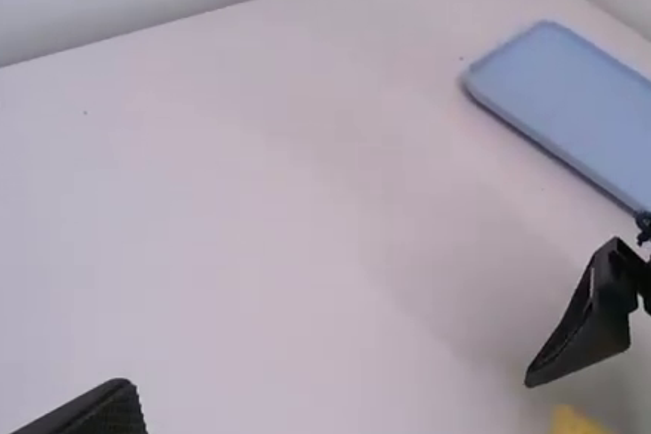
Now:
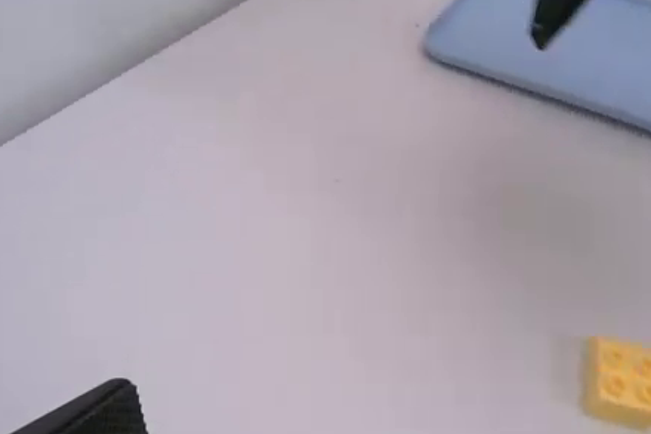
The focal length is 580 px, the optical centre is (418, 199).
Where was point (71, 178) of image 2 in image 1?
[97, 112]
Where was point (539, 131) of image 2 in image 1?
[551, 194]
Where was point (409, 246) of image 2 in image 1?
[408, 272]
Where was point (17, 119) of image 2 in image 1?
[56, 36]
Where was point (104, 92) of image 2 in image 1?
[148, 35]
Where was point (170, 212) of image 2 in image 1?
[187, 174]
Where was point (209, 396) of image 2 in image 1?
[185, 369]
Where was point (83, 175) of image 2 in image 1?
[110, 112]
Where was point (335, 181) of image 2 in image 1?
[351, 188]
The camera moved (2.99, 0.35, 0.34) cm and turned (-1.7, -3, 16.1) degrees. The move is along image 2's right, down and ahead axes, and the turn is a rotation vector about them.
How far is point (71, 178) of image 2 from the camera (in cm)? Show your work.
Match in image 1: (97, 112)
Lens distortion: small
Without the rotation = (97, 112) rotated by (1.7, 3, -16.1) degrees = (121, 183)
Disparity in x = 121 − 71 = 50 px
Pixels from centre = 121 − 418 = -297 px
Depth = (focal length × move right − pixels from centre × move ahead) / disparity = (580 × 2.99 − (-297) × 0.34) / 50 = (1734.2 − (-100.98)) / 50 = 1835.18 / 50 = 36.7 cm
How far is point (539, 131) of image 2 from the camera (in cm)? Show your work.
Match in image 1: (551, 194)
Lens distortion: small
Without the rotation = (551, 194) rotated by (1.7, 3, -16.1) degrees = (574, 135)
Disparity in x = 574 − 539 = 35 px
Pixels from centre = 574 − 418 = 156 px
Depth = (focal length × move right − pixels from centre × move ahead) / disparity = (580 × 2.99 − 156 × 0.34) / 35 = (1734.2 − 53.04) / 35 = 1681.16 / 35 = 48.0 cm
